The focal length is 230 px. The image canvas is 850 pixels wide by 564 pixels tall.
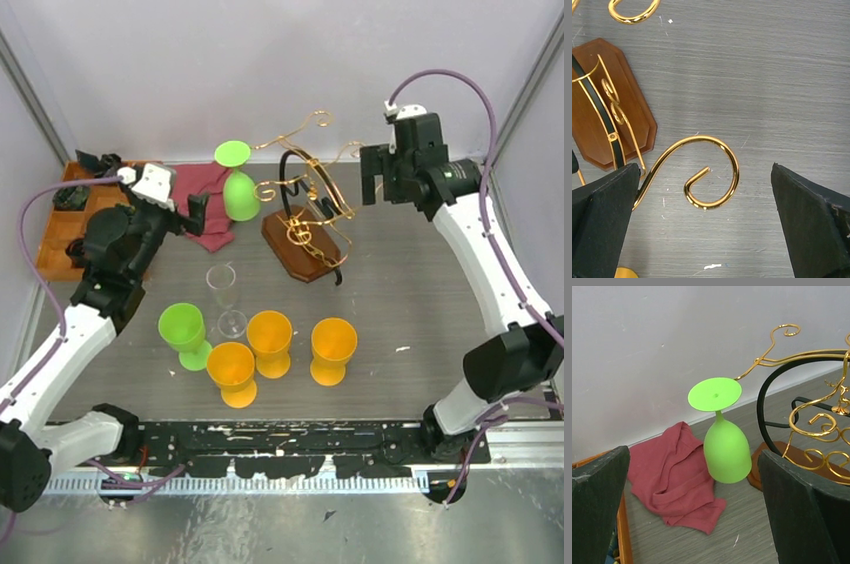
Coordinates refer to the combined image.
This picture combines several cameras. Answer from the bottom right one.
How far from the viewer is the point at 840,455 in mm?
521

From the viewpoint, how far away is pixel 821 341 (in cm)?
68.2

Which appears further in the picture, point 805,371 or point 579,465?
point 805,371

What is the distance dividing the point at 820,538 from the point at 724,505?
39.4 cm

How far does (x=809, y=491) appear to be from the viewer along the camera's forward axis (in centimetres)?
8.5

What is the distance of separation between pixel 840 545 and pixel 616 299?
19.15 inches

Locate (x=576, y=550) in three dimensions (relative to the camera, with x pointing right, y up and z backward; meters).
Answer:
(-0.051, -0.048, -0.082)

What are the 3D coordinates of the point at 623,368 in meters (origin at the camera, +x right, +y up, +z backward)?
(-0.195, 0.126, -0.496)

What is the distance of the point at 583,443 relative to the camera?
570mm

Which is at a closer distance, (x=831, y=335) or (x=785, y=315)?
(x=785, y=315)

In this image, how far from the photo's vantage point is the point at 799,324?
0.614 metres

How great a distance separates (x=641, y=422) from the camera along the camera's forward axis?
1.985 ft

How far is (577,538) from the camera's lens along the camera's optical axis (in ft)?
0.270

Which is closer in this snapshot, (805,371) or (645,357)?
(645,357)

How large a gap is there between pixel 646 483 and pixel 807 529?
1.484ft

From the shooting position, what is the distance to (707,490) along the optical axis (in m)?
0.471

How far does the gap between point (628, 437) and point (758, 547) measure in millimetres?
419

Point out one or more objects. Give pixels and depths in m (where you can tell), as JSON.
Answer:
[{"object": "green wine glass", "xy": [726, 451]}, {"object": "back wall", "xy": [627, 355], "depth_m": 0.483}]
